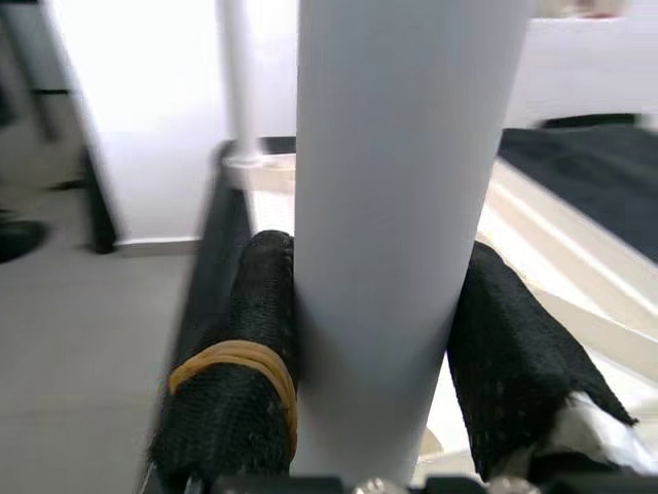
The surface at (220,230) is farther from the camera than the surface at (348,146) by 39.5 centimeters.
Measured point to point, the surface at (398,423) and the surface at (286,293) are 3.5 centimeters apart.
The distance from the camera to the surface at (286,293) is 7.4 centimeters.
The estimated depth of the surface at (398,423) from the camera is 8.3 centimeters.
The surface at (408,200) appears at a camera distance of 6.1 centimeters.
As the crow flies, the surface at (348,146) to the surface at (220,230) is 41.2 centimeters.
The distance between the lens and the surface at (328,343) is 7.4 centimeters.
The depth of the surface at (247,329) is 6.3 centimeters.
